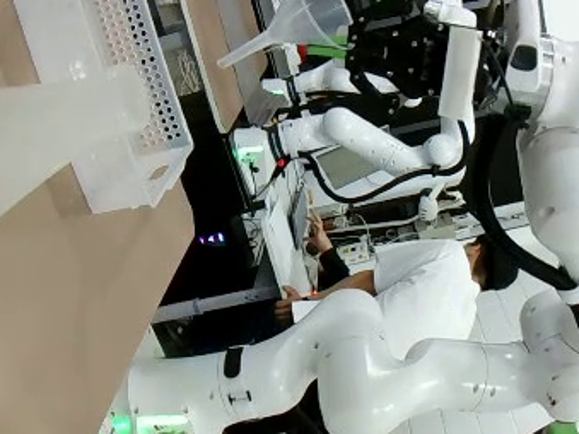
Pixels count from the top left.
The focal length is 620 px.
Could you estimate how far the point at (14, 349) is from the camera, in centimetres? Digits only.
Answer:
45.9
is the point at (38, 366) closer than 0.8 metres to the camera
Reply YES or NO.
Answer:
YES
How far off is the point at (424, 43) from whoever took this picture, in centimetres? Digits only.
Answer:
56.3
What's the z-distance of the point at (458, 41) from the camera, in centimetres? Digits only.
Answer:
47.2
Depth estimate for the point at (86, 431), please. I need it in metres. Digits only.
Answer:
0.524
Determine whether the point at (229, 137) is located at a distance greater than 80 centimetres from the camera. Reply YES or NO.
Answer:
YES
